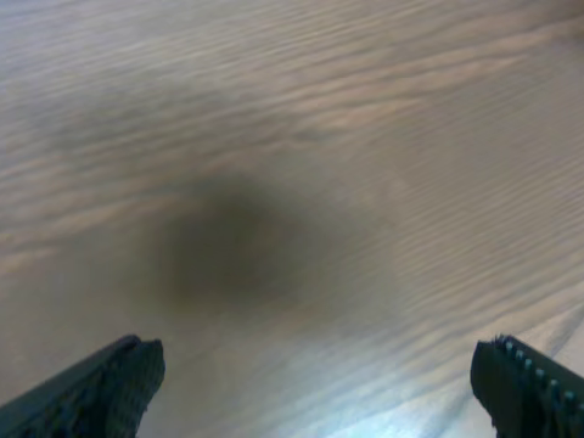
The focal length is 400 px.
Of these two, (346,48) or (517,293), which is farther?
(346,48)

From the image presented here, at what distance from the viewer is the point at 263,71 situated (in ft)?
0.99

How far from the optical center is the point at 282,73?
302mm

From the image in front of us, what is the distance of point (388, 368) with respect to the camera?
0.756ft

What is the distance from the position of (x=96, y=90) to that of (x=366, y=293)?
23.9 cm

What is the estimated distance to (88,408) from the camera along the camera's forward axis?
71mm

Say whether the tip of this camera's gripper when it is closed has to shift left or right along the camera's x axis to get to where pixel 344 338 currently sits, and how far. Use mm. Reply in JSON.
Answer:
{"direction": "right", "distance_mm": 26}

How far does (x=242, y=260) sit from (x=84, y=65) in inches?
7.60

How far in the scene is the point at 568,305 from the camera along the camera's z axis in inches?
9.56

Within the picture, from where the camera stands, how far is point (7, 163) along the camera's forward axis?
0.27 m

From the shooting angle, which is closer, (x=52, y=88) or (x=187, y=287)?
(x=187, y=287)

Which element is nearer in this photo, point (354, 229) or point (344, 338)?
point (344, 338)

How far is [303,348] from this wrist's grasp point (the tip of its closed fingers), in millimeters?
146

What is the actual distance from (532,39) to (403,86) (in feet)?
0.42

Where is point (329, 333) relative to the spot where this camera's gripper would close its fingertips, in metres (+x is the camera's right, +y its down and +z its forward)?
(0.017, 0.035, 0.142)

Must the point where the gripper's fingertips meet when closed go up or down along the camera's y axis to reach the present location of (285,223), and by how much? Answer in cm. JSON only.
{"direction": "up", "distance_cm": 3.1}

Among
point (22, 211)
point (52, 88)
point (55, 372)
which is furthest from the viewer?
point (52, 88)

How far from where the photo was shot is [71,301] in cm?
24.3

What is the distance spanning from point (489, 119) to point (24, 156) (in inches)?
13.04

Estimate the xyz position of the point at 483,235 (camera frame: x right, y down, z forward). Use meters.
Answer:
(0.130, 0.011, 0.259)

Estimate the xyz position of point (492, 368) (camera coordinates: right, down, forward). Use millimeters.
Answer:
(46, 34, 87)

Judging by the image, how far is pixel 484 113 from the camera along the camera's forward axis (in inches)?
11.51

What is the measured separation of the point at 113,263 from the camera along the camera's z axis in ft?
0.82

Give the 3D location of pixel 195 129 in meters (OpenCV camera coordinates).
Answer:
(-0.068, -0.063, 0.284)

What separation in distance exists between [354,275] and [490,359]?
0.16 m

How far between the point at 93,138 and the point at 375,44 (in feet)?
0.73

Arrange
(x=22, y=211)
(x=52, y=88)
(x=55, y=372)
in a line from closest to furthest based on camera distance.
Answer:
(x=55, y=372)
(x=22, y=211)
(x=52, y=88)
